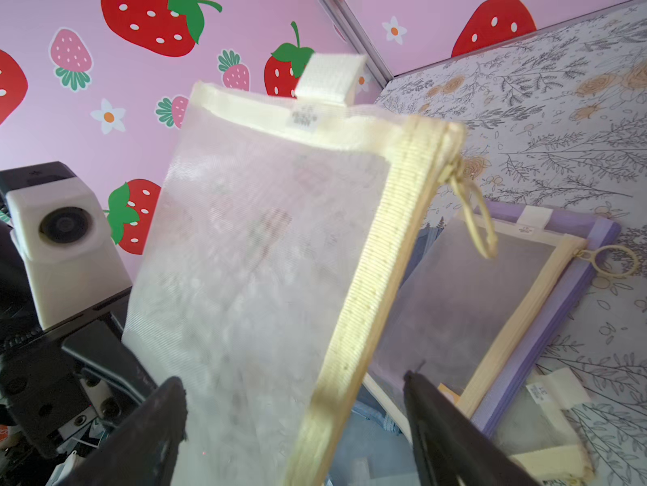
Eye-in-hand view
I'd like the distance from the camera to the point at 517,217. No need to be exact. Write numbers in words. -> Three hundred eighteen millimetres
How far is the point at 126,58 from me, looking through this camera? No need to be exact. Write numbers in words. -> Five hundred six millimetres
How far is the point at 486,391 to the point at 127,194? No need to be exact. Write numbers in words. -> Six hundred ninety-eight millimetres
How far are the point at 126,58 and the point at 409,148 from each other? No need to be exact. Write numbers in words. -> Six hundred eighty-two millimetres
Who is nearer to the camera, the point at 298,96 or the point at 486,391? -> The point at 298,96
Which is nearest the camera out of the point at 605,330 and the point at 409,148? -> The point at 409,148
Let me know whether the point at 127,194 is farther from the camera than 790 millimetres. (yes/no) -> No
